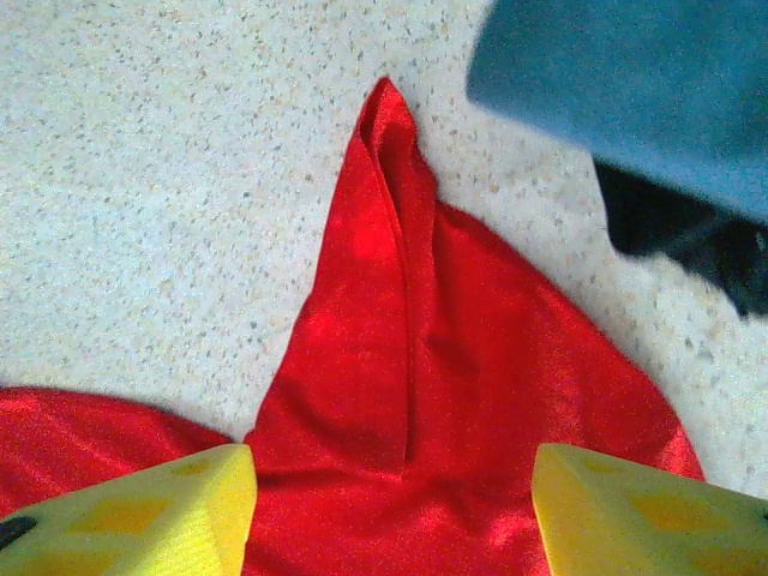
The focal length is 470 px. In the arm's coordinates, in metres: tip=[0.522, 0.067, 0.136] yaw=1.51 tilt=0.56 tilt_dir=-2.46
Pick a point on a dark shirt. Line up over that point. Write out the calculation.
Dark shirt: at (696, 234)
Spot straight below the gripper: (496, 361)
Error right in the image ~ 0.055 m
Error up in the image ~ 0.045 m
Image right, in the arm's axes = (cos(yaw), sin(yaw)) = (cos(1.51), sin(1.51)) = (0.061, 0.998)
Image up, in the arm's axes = (-sin(yaw), cos(yaw)) = (-0.998, 0.061)
Move = error right * image right + error up * image up = 0.055 * (0.061, 0.998) + 0.045 * (-0.998, 0.061) = (-0.042, 0.058) m
Goal = tip + move = (0.522, 0.067) + (-0.042, 0.058) = (0.480, 0.125) m
Length of the move = sqrt((-0.042)**2 + 0.058**2) = 0.072 m
Already lined up (within 0.02 m)? 0.072 >= 0.02, so no
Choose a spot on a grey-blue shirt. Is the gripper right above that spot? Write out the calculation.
Grey-blue shirt: at (636, 84)
Spot straight below the gripper: (496, 361)
Error right in the image ~ 0.041 m
Error up in the image ~ 0.068 m
Image right, in the arm's axes = (cos(yaw), sin(yaw)) = (cos(1.51), sin(1.51)) = (0.061, 0.998)
Image up, in the arm's axes = (-sin(yaw), cos(yaw)) = (-0.998, 0.061)
Move = error right * image right + error up * image up = 0.041 * (0.061, 0.998) + 0.068 * (-0.998, 0.061) = (-0.065, 0.045) m
Goal = tip + move = (0.522, 0.067) + (-0.065, 0.045) = (0.457, 0.112) m
Length of the move = sqrt((-0.065)**2 + 0.045**2) = 0.079 m
Lined up (within 0.02 m)? 0.079 >= 0.02, so no
